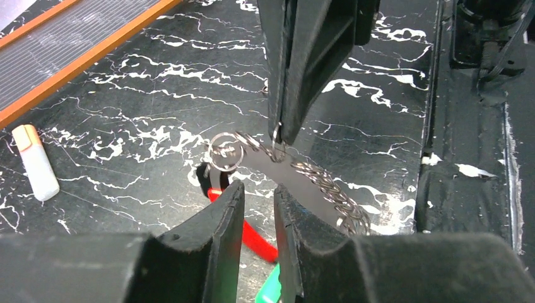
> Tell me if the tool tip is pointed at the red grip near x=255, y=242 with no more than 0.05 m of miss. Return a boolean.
False
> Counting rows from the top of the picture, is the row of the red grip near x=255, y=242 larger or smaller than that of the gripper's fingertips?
Larger
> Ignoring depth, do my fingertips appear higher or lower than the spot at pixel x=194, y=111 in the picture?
Lower
